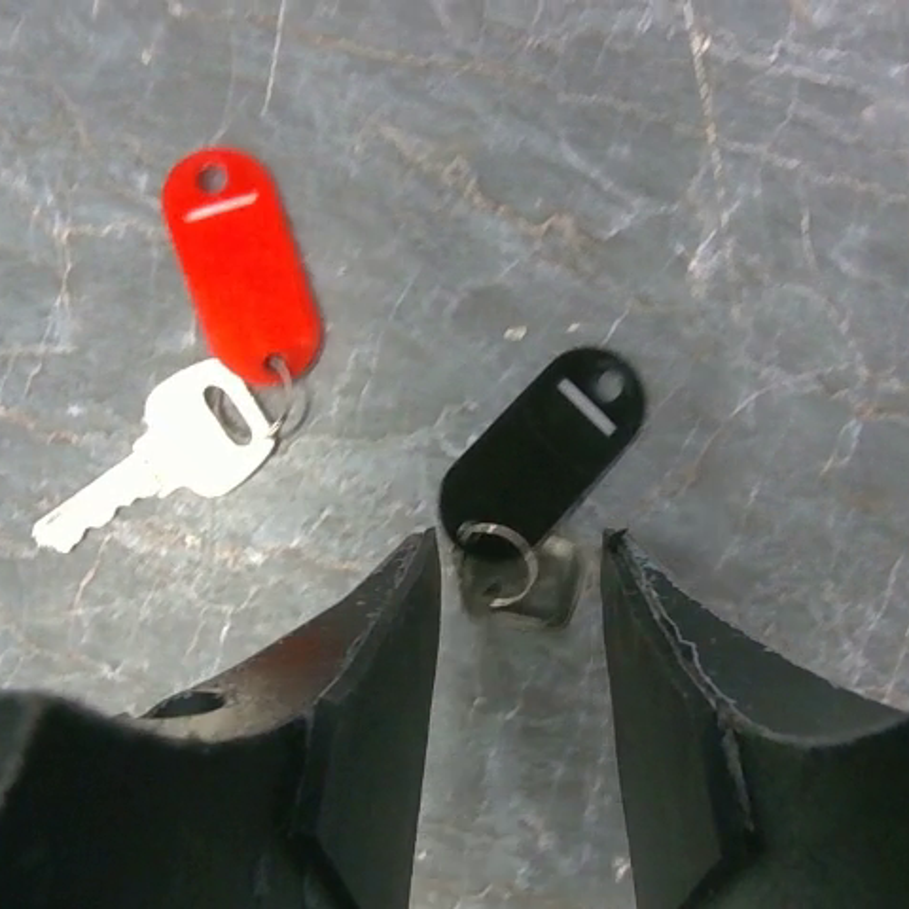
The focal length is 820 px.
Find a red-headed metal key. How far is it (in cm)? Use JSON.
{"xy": [222, 203], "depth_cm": 16.2}
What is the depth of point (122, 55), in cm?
16.5
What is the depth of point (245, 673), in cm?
8.5
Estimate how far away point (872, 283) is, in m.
0.161
